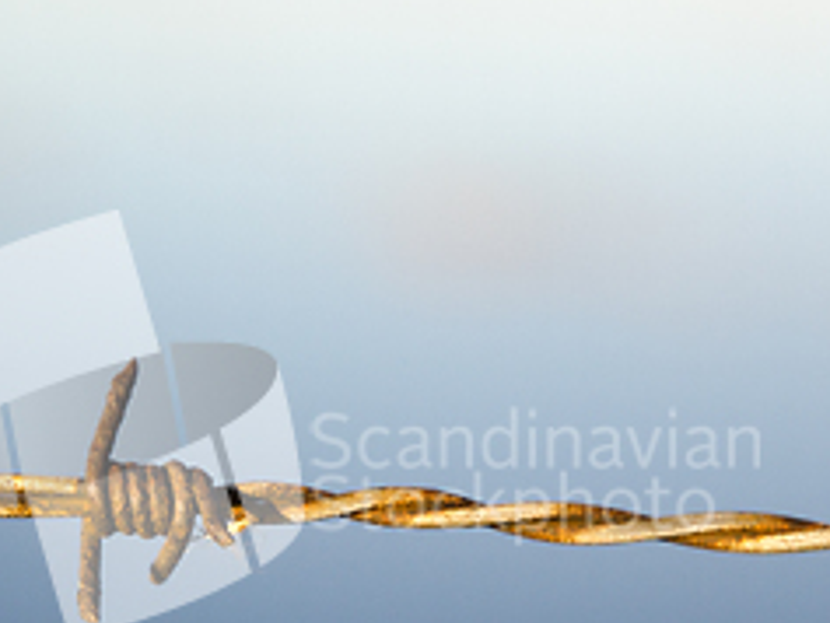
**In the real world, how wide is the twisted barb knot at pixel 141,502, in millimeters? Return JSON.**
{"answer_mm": 17}

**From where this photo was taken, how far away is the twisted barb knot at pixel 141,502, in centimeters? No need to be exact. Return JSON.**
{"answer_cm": 16}

